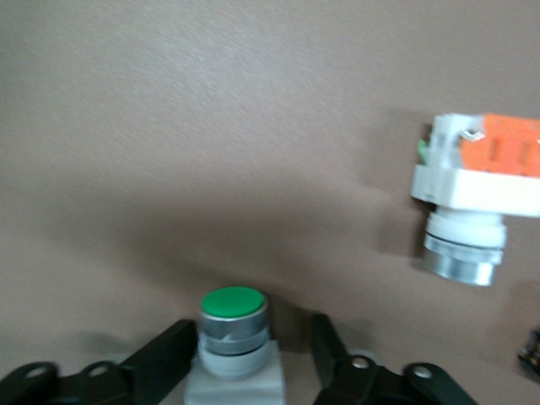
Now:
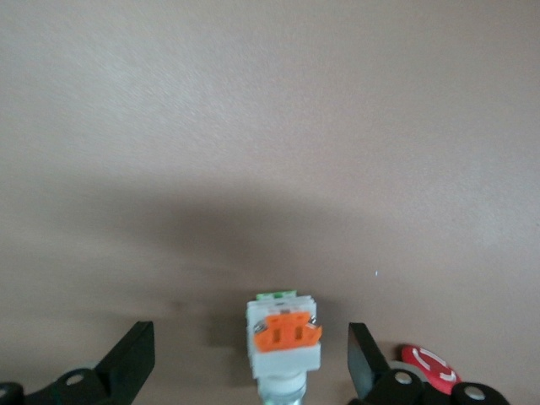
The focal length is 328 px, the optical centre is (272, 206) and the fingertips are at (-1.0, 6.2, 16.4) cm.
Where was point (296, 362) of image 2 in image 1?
[510, 197]
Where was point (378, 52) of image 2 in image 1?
out of view
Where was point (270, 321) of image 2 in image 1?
[489, 126]
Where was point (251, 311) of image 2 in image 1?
[446, 121]
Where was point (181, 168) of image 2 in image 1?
out of view
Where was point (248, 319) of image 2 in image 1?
[438, 133]
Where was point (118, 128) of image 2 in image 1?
out of view
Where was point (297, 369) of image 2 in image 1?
[506, 208]
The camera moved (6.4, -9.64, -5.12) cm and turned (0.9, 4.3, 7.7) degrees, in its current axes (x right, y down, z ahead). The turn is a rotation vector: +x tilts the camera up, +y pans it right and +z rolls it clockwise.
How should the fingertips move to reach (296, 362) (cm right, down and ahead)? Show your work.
Same point in image 1: (510, 197)
Lens distortion: small
With the camera's turn undone = (510, 197) rotated by (-0.9, -4.3, -7.7) degrees = (471, 174)
Disparity in y = 174 − 362 = -188 px
Pixels from centre = 174 − 206 = -32 px
Depth = (focal length × move down − pixels from centre × move ahead) / disparity = (328 × (-9.64) − (-32) × (-5.12)) / (-188) = (-3161.92 − 163.84) / (-188) = -3325.76 / (-188) = 17.7 cm
Right of the camera = (x − centre x) × depth / focal length = (296 − 272) × 17.7 / 328 = 1.3 cm
Down from the camera = (y − centre y) × depth / focal length = (362 − 206) × 17.7 / 328 = 8.4 cm
From the fingertips = (right, down, depth) − fingertips = (1.3, 8.4, 17.7) − (-1.0, 6.2, 16.4) = (2.3, 2.2, 1.3) cm
Between the fingers? no
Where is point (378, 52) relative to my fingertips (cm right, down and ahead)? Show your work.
Same point in image 1: out of view, so can't triangulate
Estimated depth ≈ 18.5 cm
Right of the camera = (x − centre x) × depth / focal length = (378 − 272) × 18.5 / 328 = 6.0 cm
Down from the camera = (y − centre y) × depth / focal length = (52 − 206) × 18.5 / 328 = -8.7 cm
From the fingertips = (right, down, depth) − fingertips = (6.0, -8.7, 18.5) − (-1.0, 6.2, 16.4) = (7.0, -14.9, 2.1) cm
Between the fingers? no
